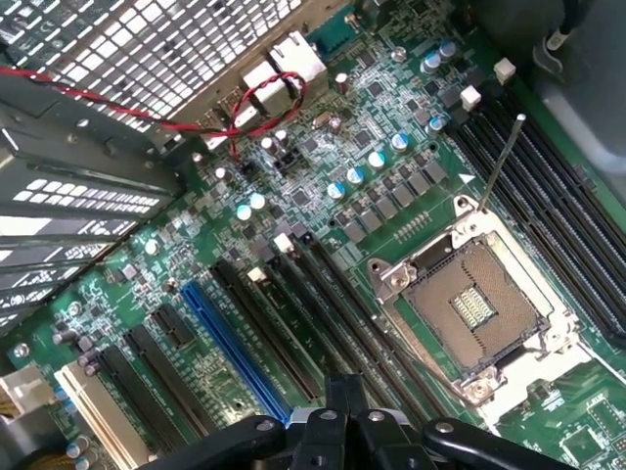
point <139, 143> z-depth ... 18.2 cm
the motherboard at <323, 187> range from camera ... 20.9 cm
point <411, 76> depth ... 20.4 cm
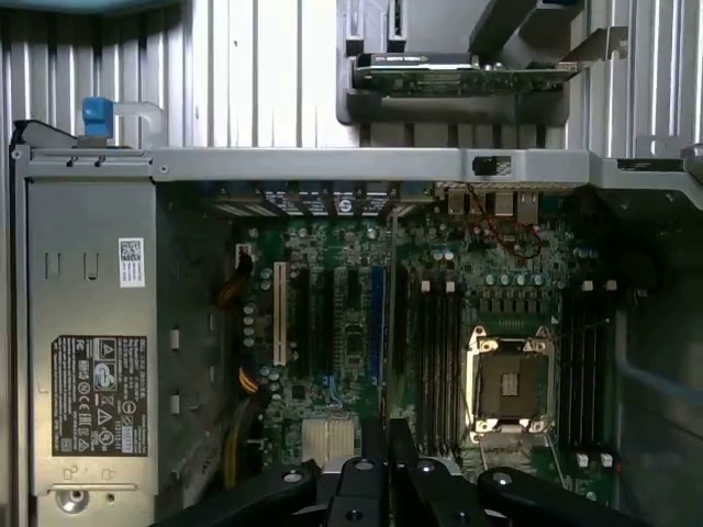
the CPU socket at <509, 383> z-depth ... 37.5 cm
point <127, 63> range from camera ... 38.4 cm
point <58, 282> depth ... 22.3 cm
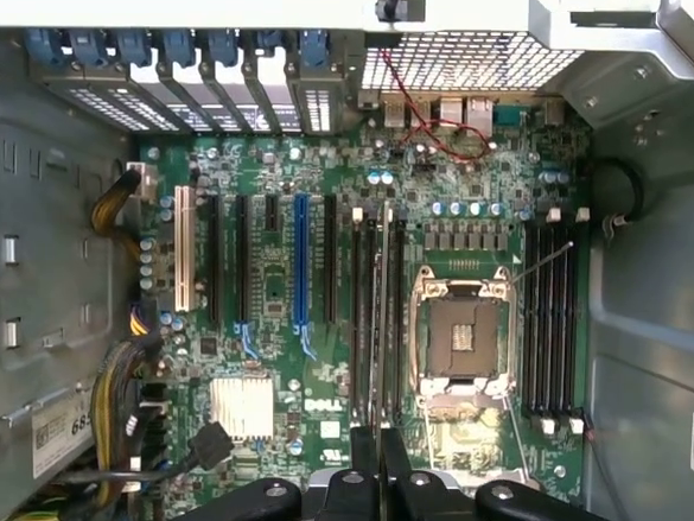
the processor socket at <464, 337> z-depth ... 33.9 cm
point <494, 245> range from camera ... 33.5 cm
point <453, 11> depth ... 18.3 cm
